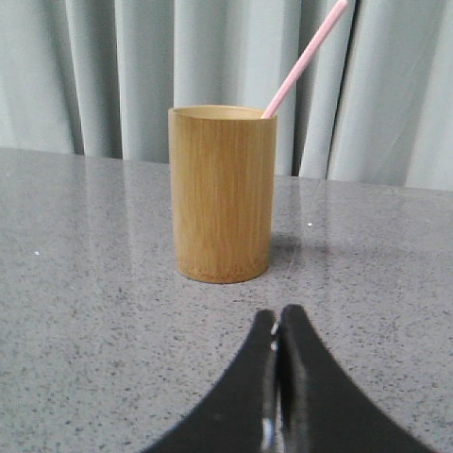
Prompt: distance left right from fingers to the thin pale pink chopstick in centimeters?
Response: For the thin pale pink chopstick: 0.7 centimetres right.

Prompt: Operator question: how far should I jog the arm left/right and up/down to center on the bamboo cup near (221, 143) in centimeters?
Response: 4.4 centimetres left and 0.4 centimetres up to line up with the bamboo cup.

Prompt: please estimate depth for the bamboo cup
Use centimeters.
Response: Its depth is about 32.2 centimetres.

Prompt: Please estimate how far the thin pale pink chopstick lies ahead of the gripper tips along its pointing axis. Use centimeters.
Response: Roughly 25.3 centimetres.

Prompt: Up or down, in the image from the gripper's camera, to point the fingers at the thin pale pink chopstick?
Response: Direction: up.

